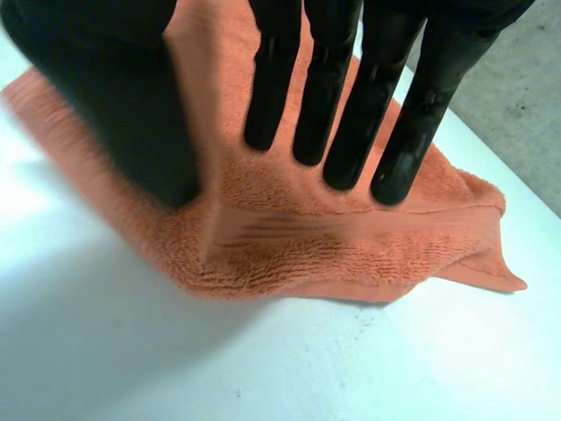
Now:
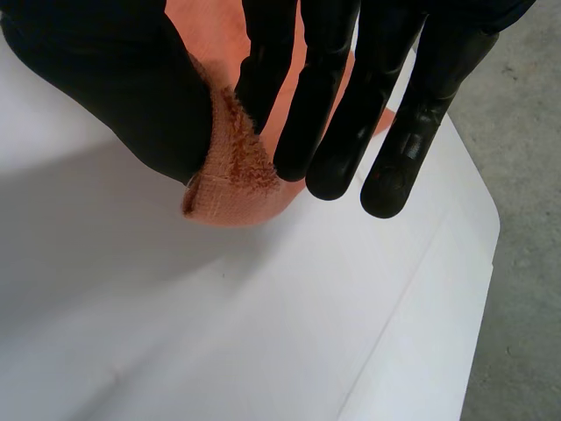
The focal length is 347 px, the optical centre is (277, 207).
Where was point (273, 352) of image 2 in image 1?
out of view
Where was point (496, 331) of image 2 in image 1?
out of view
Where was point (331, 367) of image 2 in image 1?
out of view
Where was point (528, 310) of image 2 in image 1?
out of view
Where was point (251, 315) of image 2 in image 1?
out of view
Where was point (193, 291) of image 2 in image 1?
out of view
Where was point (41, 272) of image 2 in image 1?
out of view
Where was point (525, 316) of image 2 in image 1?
out of view
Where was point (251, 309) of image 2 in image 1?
out of view
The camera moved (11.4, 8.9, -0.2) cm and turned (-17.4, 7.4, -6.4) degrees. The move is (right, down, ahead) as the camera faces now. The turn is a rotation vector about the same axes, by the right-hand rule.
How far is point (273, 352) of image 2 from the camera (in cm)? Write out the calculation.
In image 1: out of view, so can't triangulate
Depth ≈ 21.2 cm
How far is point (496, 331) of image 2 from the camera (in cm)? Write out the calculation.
In image 1: out of view, so can't triangulate
Depth ≈ 74.9 cm
